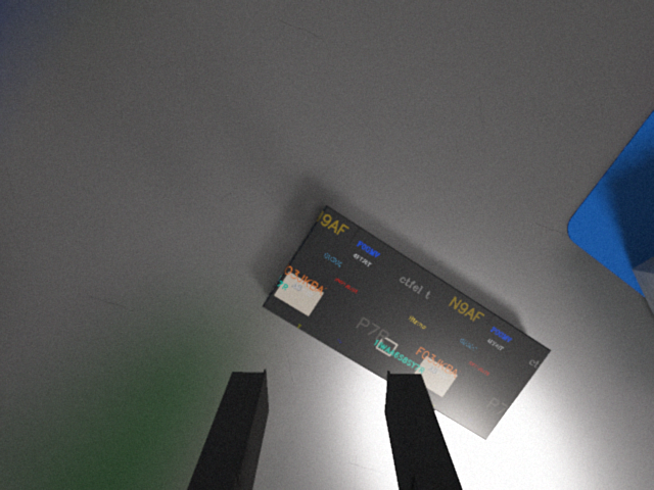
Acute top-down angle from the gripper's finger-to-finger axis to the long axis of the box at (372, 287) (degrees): 32
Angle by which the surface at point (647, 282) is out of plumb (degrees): 0
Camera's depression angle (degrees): 83
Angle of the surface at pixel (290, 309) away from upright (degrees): 90
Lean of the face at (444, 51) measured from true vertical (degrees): 90
